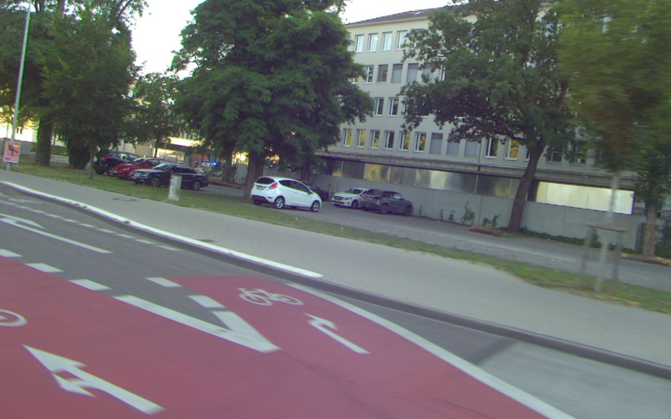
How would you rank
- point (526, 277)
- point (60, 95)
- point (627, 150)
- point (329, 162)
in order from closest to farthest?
point (627, 150) → point (526, 277) → point (60, 95) → point (329, 162)

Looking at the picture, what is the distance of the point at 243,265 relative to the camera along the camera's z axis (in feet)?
30.9

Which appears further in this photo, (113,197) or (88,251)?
(113,197)

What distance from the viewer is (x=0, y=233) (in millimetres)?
8942

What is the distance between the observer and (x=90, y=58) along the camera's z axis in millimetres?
25264

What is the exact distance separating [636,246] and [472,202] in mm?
10068

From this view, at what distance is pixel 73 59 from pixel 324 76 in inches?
472

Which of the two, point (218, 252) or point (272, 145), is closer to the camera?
point (218, 252)

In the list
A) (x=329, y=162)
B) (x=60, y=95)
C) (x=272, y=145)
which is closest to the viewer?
(x=60, y=95)

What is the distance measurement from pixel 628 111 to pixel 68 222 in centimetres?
1156

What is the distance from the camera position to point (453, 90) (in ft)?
85.7

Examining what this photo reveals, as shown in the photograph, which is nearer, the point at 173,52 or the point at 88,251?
the point at 88,251

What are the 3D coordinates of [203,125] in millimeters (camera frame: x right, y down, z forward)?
(-6301, -3844, 25021)

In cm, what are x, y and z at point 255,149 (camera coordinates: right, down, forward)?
(-382, -278, 2496)

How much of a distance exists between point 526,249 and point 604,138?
12600mm

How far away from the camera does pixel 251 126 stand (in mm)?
24950

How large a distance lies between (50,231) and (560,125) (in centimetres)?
2694

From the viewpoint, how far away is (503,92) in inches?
1010

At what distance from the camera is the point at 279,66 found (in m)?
29.1

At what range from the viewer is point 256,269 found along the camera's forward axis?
921 cm

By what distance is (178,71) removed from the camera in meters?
46.2

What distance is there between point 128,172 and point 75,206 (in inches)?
715

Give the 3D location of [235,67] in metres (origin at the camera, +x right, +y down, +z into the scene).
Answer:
(-5.15, -7.05, 26.75)
